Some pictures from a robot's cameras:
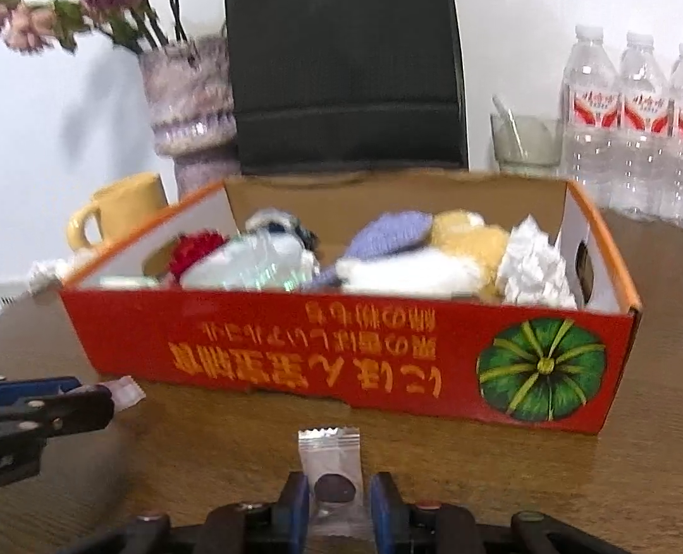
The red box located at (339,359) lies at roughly 227 millimeters from the camera.
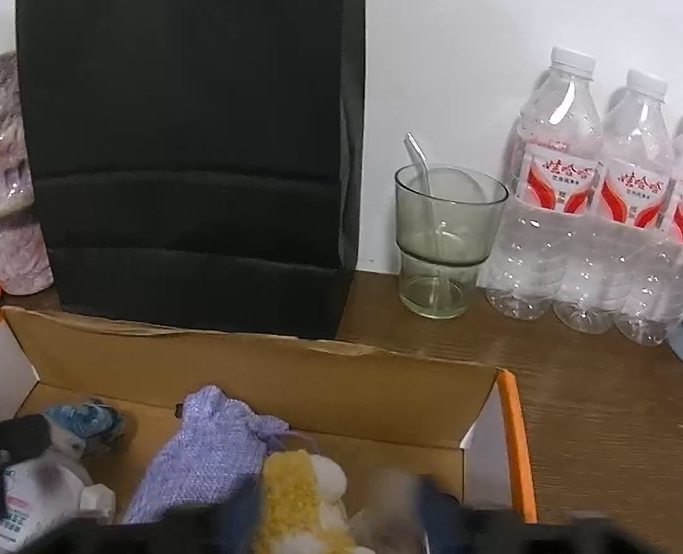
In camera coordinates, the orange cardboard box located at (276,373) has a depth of 257 millimeters.
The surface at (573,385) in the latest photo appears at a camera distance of 325 millimeters.
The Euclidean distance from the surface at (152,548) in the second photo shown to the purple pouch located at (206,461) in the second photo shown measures 142 millimeters.
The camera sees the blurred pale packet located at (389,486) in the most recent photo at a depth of 248 millimeters.
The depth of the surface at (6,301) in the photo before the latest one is 1112 millimeters.
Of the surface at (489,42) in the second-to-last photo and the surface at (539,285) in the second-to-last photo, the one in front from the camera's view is the surface at (539,285) in the second-to-last photo.
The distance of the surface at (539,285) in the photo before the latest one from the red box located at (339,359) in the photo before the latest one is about 110 millimeters.
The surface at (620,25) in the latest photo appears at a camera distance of 289 millimeters.
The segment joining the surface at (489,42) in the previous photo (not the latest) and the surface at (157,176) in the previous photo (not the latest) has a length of 448 millimeters.
